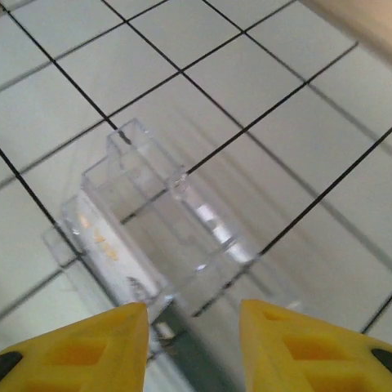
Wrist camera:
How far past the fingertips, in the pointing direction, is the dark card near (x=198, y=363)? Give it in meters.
0.059 m.
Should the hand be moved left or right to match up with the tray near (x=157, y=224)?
Left.
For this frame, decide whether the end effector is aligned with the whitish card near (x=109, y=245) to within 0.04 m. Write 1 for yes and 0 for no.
0
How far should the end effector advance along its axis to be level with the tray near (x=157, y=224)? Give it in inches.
6.9 in.
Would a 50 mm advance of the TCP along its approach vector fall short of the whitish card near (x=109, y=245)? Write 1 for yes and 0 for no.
1
